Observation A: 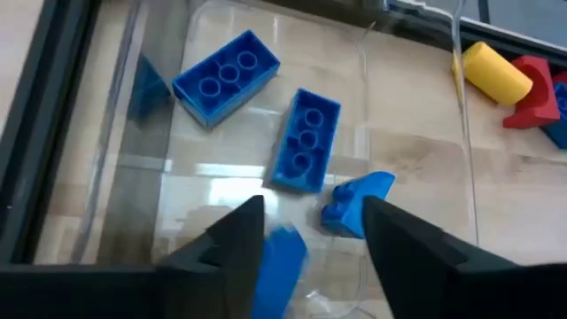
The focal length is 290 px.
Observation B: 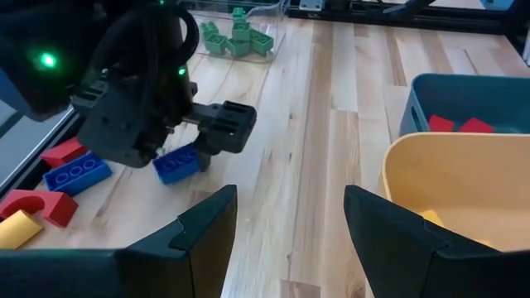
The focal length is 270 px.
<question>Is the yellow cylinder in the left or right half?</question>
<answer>left</answer>
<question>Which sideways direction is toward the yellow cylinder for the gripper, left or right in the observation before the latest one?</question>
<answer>right</answer>
